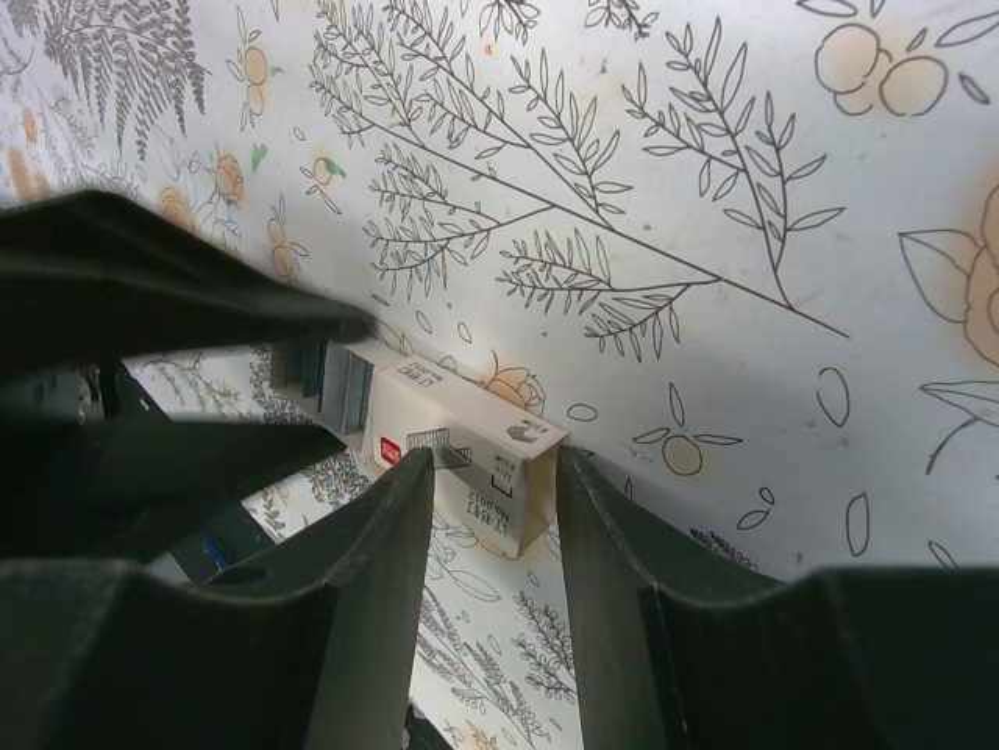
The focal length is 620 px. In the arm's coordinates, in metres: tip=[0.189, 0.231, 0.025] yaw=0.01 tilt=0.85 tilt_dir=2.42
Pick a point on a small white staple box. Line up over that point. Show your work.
Small white staple box: pixel (494, 449)
Where the gripper would land: (494, 460)
Offset right in the image ≈ 0.002 m
Offset up in the image ≈ 0.005 m
Image right, in the arm's axes = (cos(yaw), sin(yaw)) = (cos(0.01), sin(0.01)) = (1.000, 0.010)
Image up, in the arm's axes = (-sin(yaw), cos(yaw)) = (-0.010, 1.000)
Move = offset right × image right + offset up × image up = 0.002 × (1.000, 0.010) + 0.005 × (-0.010, 1.000) = (0.002, 0.005) m
Goal = tip + move = (0.189, 0.231) + (0.002, 0.005) = (0.191, 0.236) m
Length of the move = √(0.002² + 0.005²) = 0.005 m
Lined up to begin with (within 0.02 m)? 0.005 < 0.02, so yes
